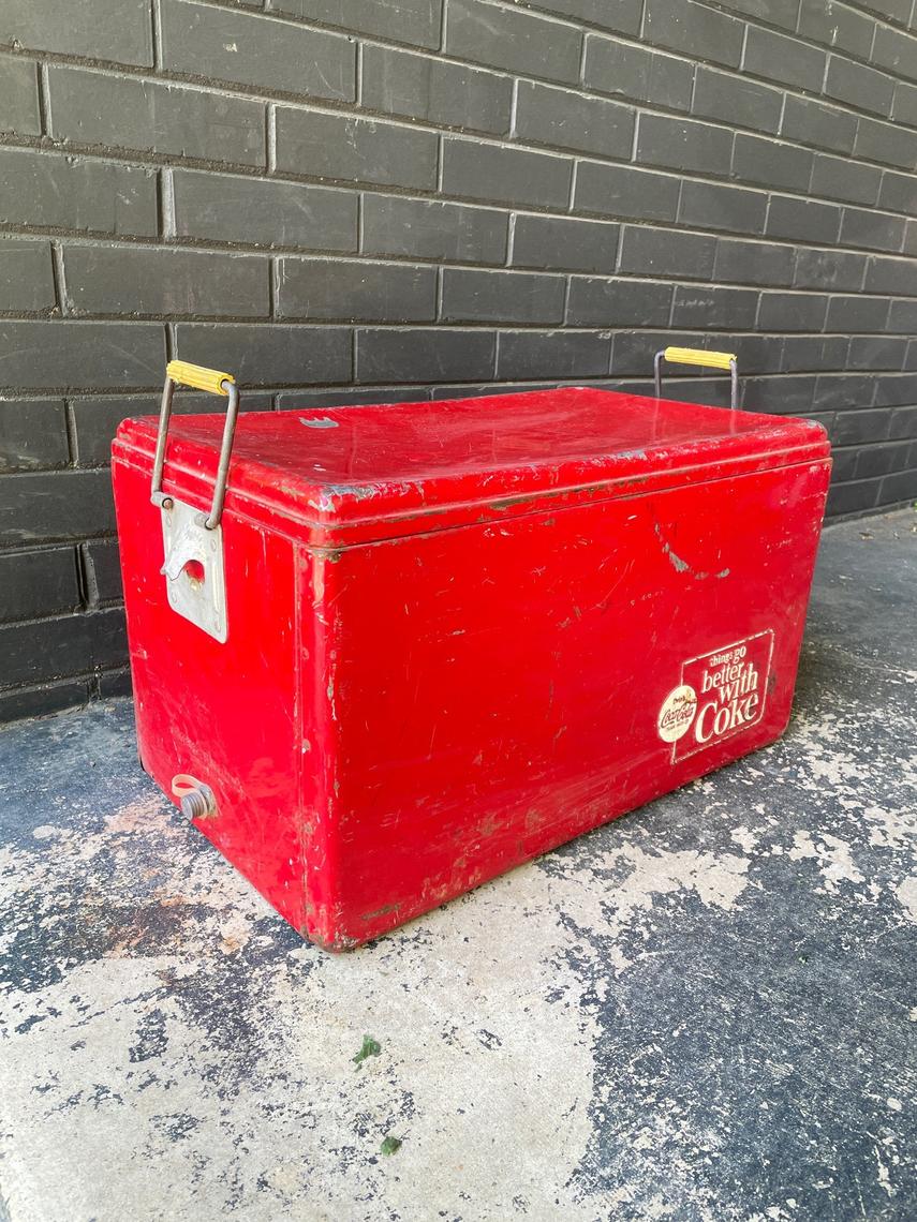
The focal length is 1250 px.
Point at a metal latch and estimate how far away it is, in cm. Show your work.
Position in the image: (190, 522)
Edges: (192, 366), (200, 627)
Apparent size = sqrt((200 - 192)^2 + (627 - 366)^2) = 261 px
Actual size: about 20.6 cm
Distance = focal length * actual size / apparent size = 1250 * 20.6 / 261 = 98.7 cm
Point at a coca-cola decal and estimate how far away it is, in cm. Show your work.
Position in the image: (716, 696)
Edges: (671, 757), (773, 634)
Apparent size = sqrt((773 - 671)^2 + (757 - 634)^2) = 160 px
Actual size: about 15.3 cm
Distance = focal length * actual size / apparent size = 1250 * 15.3 / 160 = 119.5 cm
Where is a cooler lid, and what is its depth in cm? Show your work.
Position in the image: (461, 456)
Edges: (129, 461), (823, 436)
Apparent size = sqrt((823 - 129)^2 + (461 - 436)^2) = 694 px
Actual size: about 56.6 cm
Distance = focal length * actual size / apparent size = 1250 * 56.6 / 694 = 101.9 cm
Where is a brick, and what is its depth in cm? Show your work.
Position in the image: (153, 116)
Edges: (50, 99), (263, 136)
Apparent size = sqrt((263 - 50)^2 + (136 - 99)^2) = 216 px
Actual size: about 21.0 cm
Distance = focal length * actual size / apparent size = 1250 * 21.0 / 216 = 121.5 cm
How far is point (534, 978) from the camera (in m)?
0.951
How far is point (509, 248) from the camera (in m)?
1.549
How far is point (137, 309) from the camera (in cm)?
126.7
